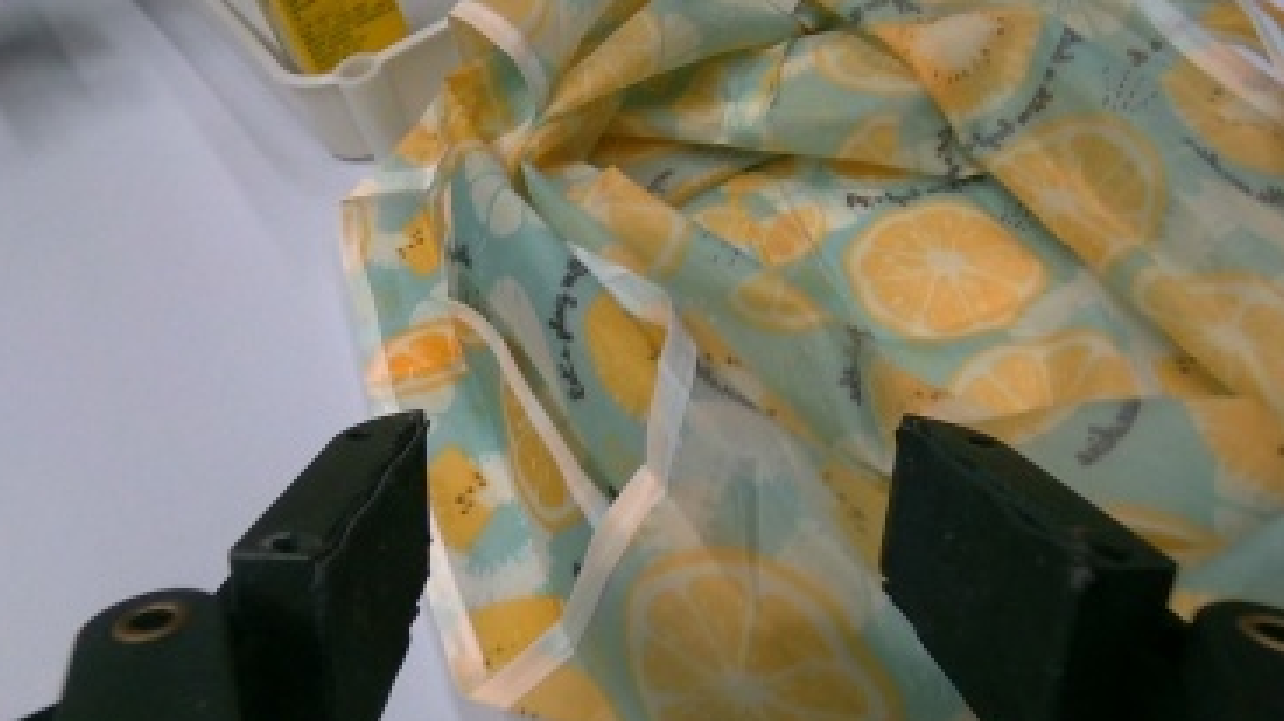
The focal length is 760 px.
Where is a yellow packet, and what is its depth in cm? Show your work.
Location: (334, 22)
Endpoints: (274, 29), (407, 29)
Size in pixels = 407 - 274 = 133 px
Actual size ≈ 4.9 cm
Depth = focal length × actual size / size in pixels = 760 × 4.9 / 133 = 28.0 cm
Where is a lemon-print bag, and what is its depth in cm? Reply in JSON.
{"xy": [750, 222], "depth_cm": 23.3}
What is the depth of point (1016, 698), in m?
0.073
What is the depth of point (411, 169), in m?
0.252
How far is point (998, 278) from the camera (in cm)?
20.6
